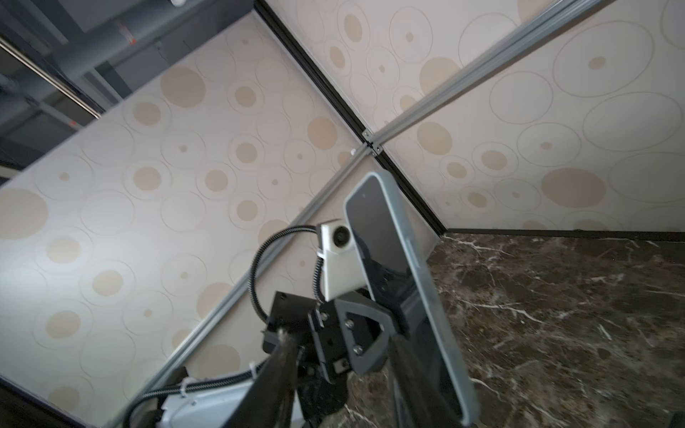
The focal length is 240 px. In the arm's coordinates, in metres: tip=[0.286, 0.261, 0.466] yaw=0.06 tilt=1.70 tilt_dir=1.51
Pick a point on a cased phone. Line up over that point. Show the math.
Cased phone: at (400, 267)
Spot straight below the gripper: below the image
Error right in the image: about 0.029 m
Error up in the image: about 0.063 m
Image right, in the arm's axes = (cos(yaw), sin(yaw)) = (cos(0.06), sin(0.06)) = (0.998, 0.060)
Image up, in the arm's axes = (-sin(yaw), cos(yaw)) = (-0.060, 0.998)
Move = error right * image right + error up * image up = 0.029 * (0.998, 0.060) + 0.063 * (-0.060, 0.998) = (0.025, 0.065) m
Target = tip + move = (0.286, 0.261) + (0.025, 0.065) = (0.311, 0.326) m
Distance to move = sqrt(0.025^2 + 0.065^2) = 0.070 m
Lined up before moving (within 0.02 m)? 0.070 >= 0.02, so no
